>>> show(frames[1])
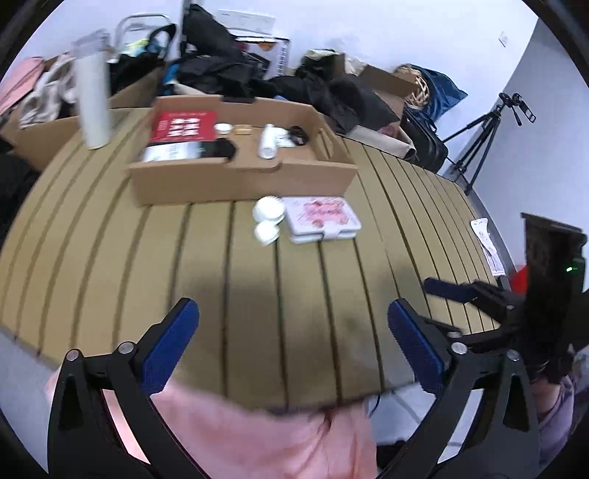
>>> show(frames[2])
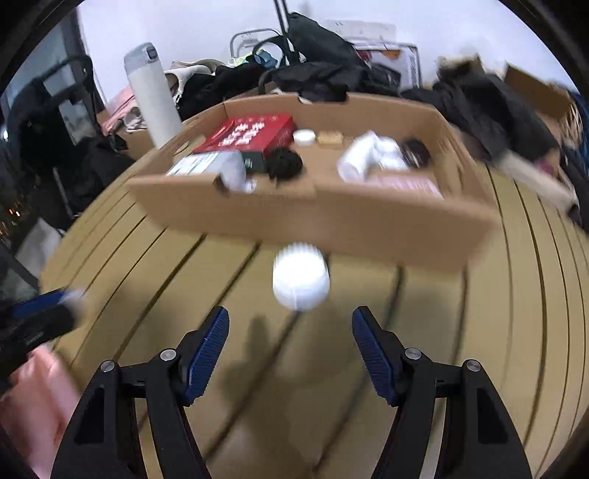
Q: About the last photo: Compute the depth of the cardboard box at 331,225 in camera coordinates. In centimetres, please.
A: 14.4 cm
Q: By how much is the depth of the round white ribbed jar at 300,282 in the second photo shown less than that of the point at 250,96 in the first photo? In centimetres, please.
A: 35.6 cm
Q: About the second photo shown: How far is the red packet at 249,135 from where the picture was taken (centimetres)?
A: 25.8 cm
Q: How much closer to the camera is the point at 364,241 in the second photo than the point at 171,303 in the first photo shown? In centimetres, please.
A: 5.5 cm
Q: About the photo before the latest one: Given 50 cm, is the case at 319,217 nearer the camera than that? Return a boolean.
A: True
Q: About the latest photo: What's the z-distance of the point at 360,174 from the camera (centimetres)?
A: 20.6 cm
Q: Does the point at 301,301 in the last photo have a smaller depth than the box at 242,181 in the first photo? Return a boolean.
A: True
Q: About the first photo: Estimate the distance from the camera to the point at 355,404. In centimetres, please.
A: 19.2 cm
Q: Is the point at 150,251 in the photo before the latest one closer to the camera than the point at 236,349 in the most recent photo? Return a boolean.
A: False
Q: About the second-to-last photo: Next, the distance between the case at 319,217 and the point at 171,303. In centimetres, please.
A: 21.1 cm
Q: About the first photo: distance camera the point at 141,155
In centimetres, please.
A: 24.6 cm
